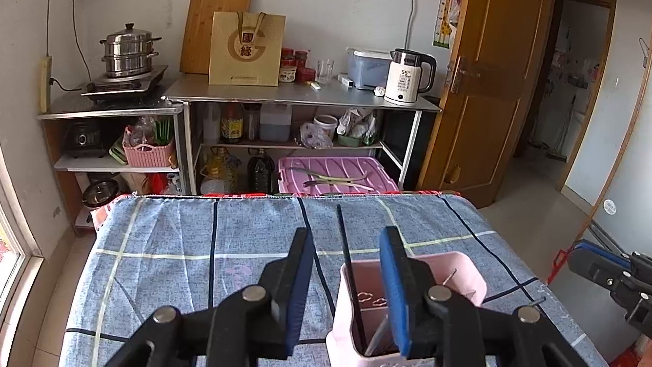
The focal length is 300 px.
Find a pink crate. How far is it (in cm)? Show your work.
Pixel: (331, 165)
Opposite edges: (280, 176), (386, 173)
Apparent size = √((386 - 280)² + (176 - 173)²) = 106 px
Real size ≈ 53.9 cm
Distance from the camera = focal length · real size / apparent size = 300 · 53.9 / 106 = 152.5 cm
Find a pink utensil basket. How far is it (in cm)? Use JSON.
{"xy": [144, 154], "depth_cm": 102.4}
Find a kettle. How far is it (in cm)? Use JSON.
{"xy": [404, 75], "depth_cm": 124.7}
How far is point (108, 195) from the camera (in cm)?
111.1
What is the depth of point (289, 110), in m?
1.489
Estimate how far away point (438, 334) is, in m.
0.067
